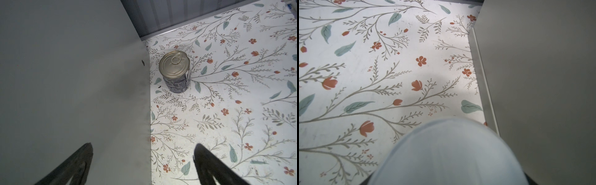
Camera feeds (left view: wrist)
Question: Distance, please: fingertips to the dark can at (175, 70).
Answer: 7.8 inches.

